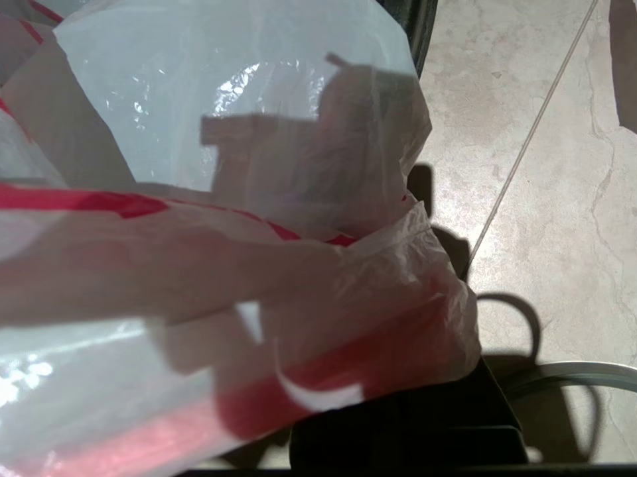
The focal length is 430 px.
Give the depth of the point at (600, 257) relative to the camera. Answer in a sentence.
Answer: The range from the camera to the point at (600, 257) is 12.7 inches.
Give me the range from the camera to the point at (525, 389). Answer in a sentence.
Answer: The distance between the lens and the point at (525, 389) is 13.3 inches.
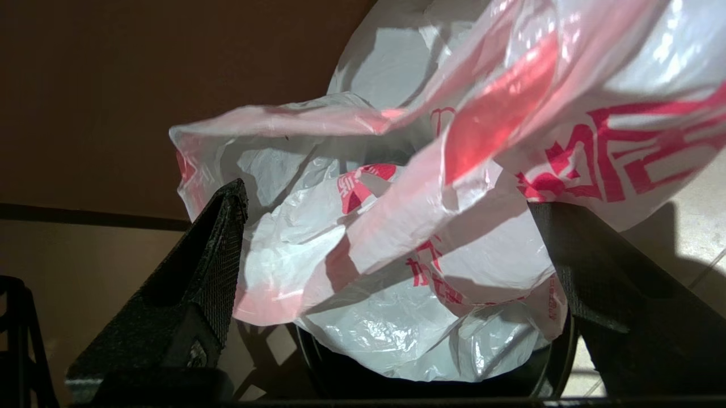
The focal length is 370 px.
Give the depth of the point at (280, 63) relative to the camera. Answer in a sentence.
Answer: The range from the camera to the point at (280, 63) is 24.8 inches.
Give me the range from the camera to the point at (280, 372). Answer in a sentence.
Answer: The distance between the lens and the point at (280, 372) is 29.6 inches.
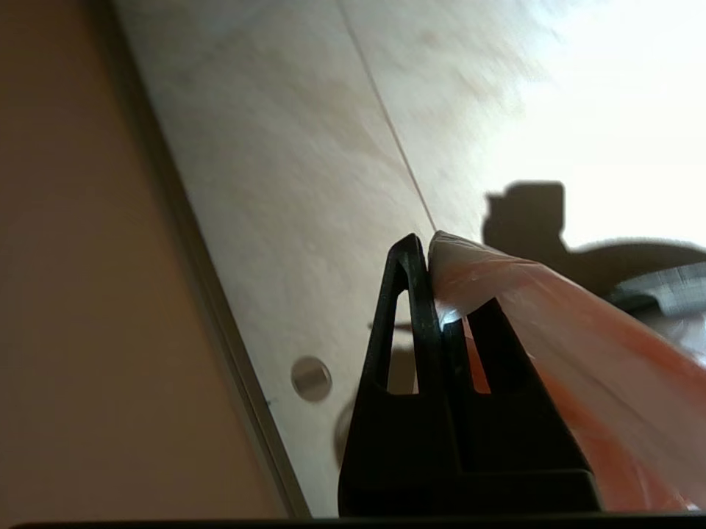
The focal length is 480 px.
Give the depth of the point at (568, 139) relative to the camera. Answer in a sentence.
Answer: The range from the camera to the point at (568, 139) is 17.0 inches.
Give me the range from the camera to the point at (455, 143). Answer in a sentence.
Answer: The distance between the lens and the point at (455, 143) is 18.9 inches.
